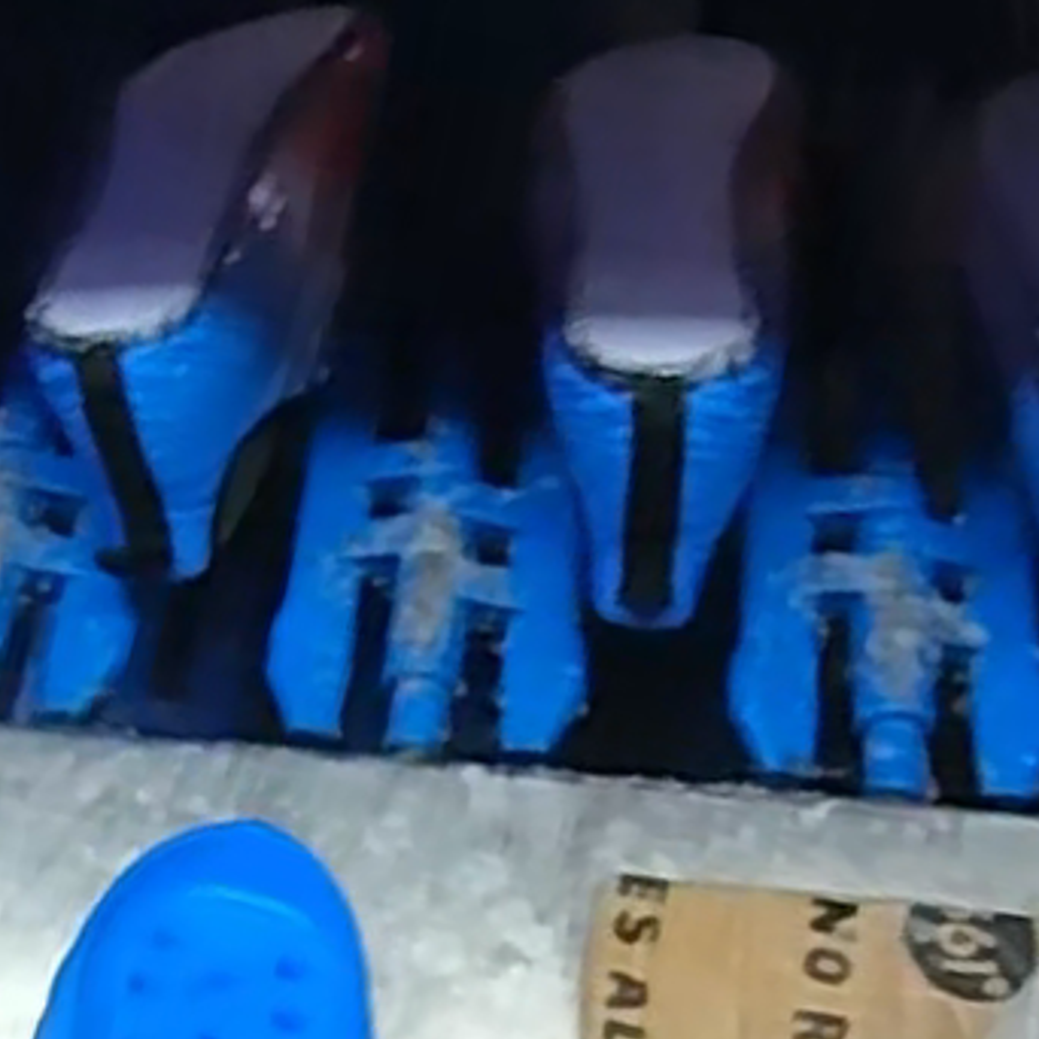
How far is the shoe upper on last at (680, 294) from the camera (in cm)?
59.8
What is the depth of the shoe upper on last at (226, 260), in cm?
61.7
